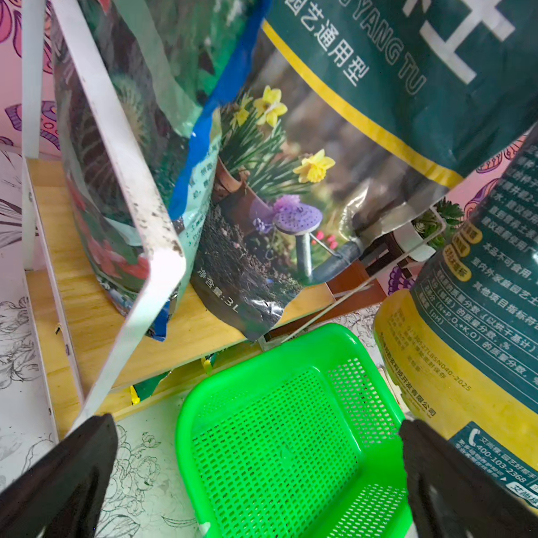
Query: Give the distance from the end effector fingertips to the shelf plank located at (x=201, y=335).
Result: 6.7 in
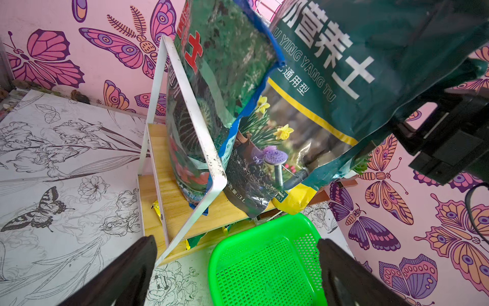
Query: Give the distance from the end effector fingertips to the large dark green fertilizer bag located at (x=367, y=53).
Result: 7.1 in
